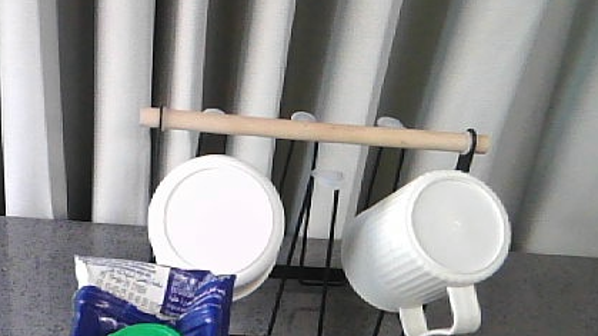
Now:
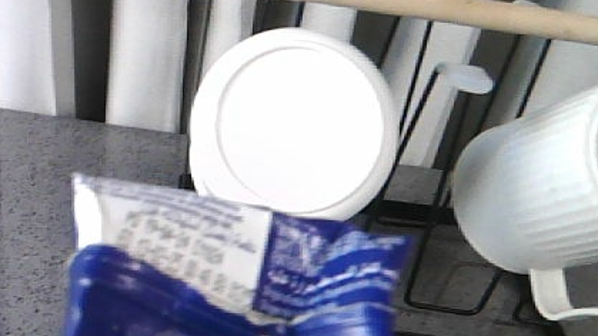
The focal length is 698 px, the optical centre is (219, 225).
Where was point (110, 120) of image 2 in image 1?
[95, 220]
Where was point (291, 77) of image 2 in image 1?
[211, 188]
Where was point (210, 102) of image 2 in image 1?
[159, 207]
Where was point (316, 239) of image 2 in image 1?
[192, 279]
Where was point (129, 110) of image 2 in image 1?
[109, 212]
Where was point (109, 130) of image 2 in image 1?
[94, 228]
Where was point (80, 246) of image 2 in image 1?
[79, 288]
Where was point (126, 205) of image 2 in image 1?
[99, 268]
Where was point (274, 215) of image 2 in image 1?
[171, 269]
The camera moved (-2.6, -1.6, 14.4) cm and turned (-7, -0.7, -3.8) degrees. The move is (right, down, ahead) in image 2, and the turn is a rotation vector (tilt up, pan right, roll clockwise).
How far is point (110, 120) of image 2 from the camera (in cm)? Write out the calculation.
Match in image 1: (95, 220)
Lens distortion: small
Without the rotation = (95, 220) rotated by (7, 0.7, 3.8) degrees = (106, 126)
Shift in y = 126 - 120 = 6 px, too small to triangulate
Estimated depth: about 54.7 cm
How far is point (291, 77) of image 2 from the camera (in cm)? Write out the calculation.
Match in image 1: (211, 188)
Lens distortion: small
Without the rotation = (211, 188) rotated by (7, 0.7, 3.8) degrees = (225, 101)
Shift in x = 225 - 291 = -66 px
Pixels from centre = 225 - 219 = 6 px
Depth = (focal length * move right - pixels from centre * move ahead) / shift = (698 * (-2.6) - 6 * 14.4) / (-66) = (-1814.8 - 86.4) / (-66) = -1901.2 / (-66) = 28.8 cm
